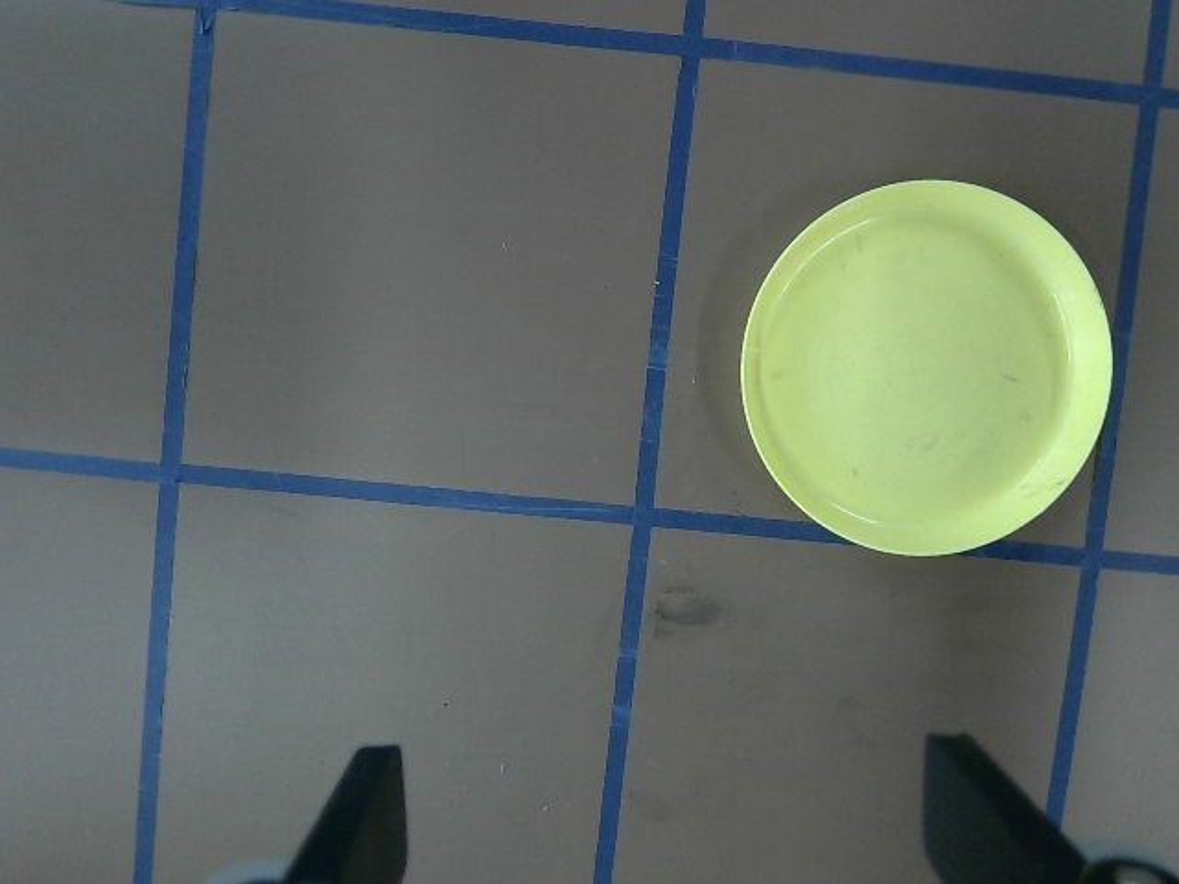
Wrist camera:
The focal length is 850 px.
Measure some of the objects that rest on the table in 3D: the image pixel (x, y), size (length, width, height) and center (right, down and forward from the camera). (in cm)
1. yellow-green plate: [925, 369], [18.2, 17.8, 1.5], [16.9, -3.6, 43.0] cm

